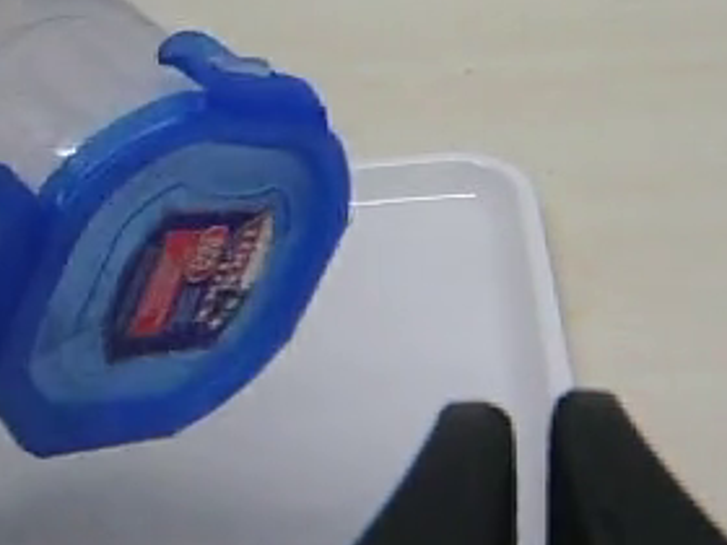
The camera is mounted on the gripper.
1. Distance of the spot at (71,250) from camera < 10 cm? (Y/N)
N.
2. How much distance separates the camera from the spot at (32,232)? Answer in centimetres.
19.4 cm.
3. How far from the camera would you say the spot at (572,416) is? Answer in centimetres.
10.9 cm.
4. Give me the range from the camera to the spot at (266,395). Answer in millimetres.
393 mm.
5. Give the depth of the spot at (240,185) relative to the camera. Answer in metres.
0.212 m.
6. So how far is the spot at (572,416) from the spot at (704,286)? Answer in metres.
0.319 m.
